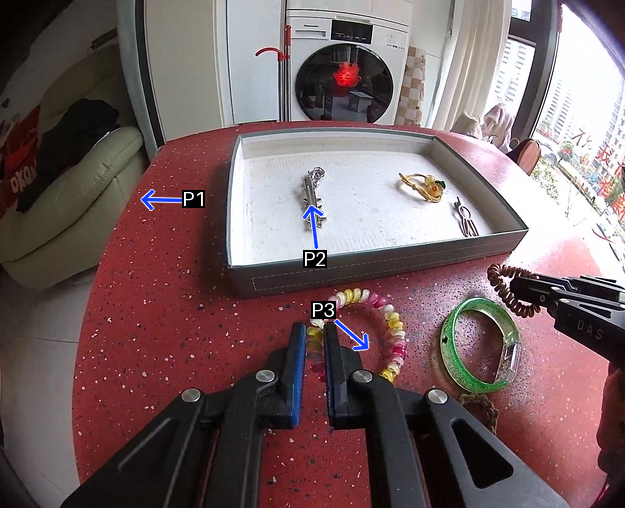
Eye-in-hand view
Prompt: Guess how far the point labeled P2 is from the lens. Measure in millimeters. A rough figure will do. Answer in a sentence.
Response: I'd estimate 212 mm.

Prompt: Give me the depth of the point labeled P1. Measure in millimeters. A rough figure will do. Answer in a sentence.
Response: I'd say 239 mm.

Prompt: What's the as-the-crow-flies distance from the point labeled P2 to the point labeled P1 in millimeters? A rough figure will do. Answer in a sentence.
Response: My estimate is 218 mm.

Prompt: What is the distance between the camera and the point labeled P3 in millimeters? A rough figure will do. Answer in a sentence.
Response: I'd estimate 147 mm.

